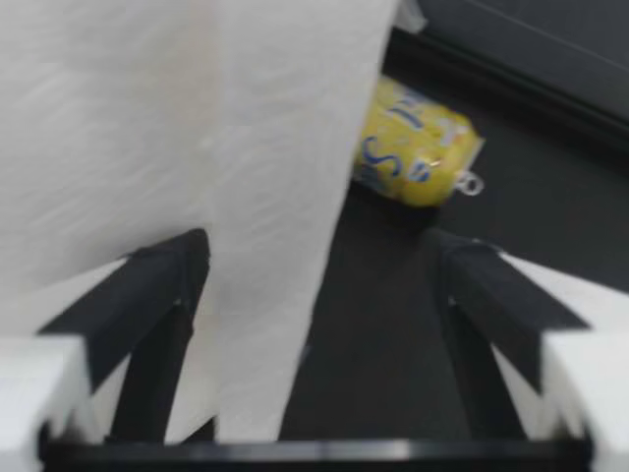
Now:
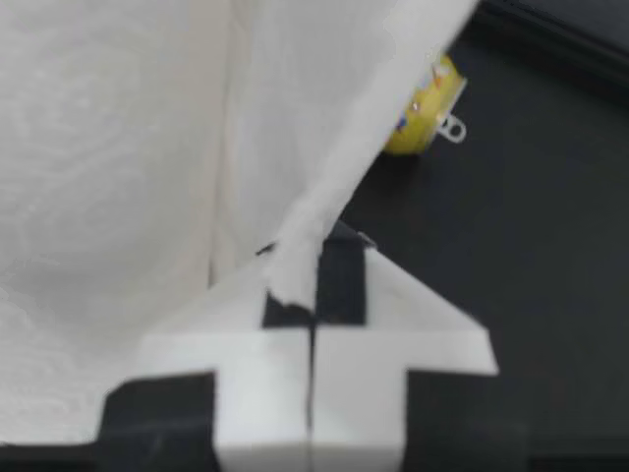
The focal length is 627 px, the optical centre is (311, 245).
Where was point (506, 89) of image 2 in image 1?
[515, 151]
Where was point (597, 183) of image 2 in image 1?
[602, 235]
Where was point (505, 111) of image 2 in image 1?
[515, 170]
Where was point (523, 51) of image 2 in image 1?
[528, 117]
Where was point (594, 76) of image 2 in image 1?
[594, 140]
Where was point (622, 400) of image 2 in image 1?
out of view
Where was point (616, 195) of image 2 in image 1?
[621, 246]
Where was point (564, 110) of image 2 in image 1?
[569, 170]
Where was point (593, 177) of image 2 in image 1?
[598, 230]
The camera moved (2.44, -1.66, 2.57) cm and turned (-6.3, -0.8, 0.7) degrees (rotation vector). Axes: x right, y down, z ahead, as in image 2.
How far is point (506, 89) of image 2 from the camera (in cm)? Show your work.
Same point in image 1: (515, 151)
Lens distortion: small
Without the rotation = (515, 151) rotated by (6.3, 0.8, -0.7) degrees = (528, 76)
Shift in x = 528 − 506 = 22 px
Pixels from centre = 528 − 311 = 217 px
Depth = (focal length × move right − pixels from centre × move ahead) / shift = (627 × 2.44 − 217 × 2.57) / 22 = (1529.88 − 557.69) / 22 = 972.19 / 22 = 44.2 cm
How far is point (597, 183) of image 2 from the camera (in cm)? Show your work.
Same point in image 1: (602, 235)
Lens distortion: small
Without the rotation = (602, 235) rotated by (6.3, 0.8, -0.7) degrees = (615, 162)
Shift in y = 162 − 183 = -21 px
Pixels from centre = 162 − 245 = -83 px
Depth = (focal length × move down − pixels from centre × move ahead) / shift = (627 × (-1.66) − (-83) × 2.57) / (-21) = (-1040.82 − (-213.31)) / (-21) = -827.51 / (-21) = 39.4 cm
